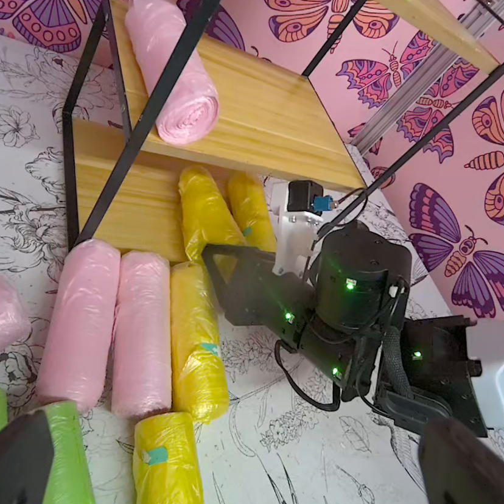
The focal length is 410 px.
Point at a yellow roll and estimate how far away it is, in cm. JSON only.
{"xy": [167, 475], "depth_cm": 31.3}
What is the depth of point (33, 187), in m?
0.450
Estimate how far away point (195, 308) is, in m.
0.412
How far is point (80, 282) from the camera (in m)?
0.366
